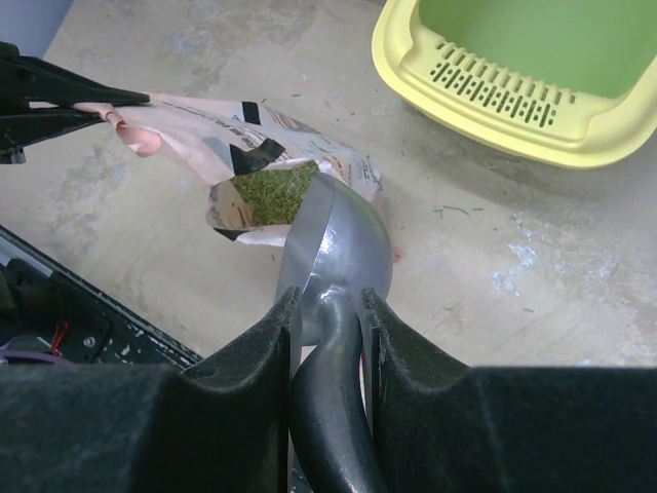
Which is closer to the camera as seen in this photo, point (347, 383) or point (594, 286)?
point (347, 383)

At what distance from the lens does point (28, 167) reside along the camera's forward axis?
0.604 metres

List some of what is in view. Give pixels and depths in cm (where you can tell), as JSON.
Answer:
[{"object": "clean litter", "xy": [269, 195]}, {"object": "grey scoop", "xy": [344, 241], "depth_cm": 16.1}]

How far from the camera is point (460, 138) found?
1.535ft

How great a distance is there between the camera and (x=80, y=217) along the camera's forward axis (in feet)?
1.873

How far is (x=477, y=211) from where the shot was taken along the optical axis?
17.85 inches

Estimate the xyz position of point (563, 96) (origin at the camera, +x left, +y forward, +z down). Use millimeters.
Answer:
(-208, 364, -142)

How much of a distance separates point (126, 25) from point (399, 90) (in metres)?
0.465

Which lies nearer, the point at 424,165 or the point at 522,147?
the point at 522,147

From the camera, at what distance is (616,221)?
1.381 ft

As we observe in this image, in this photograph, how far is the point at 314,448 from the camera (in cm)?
9.0

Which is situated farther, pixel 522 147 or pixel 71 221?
pixel 71 221

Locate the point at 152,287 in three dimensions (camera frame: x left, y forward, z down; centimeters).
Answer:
(24.2, 53.0, 4.6)

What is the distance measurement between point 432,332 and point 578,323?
0.491ft

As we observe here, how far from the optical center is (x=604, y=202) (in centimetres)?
42.6

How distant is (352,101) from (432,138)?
112 millimetres

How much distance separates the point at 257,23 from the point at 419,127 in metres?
0.275

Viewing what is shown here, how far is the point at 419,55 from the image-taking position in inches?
15.24
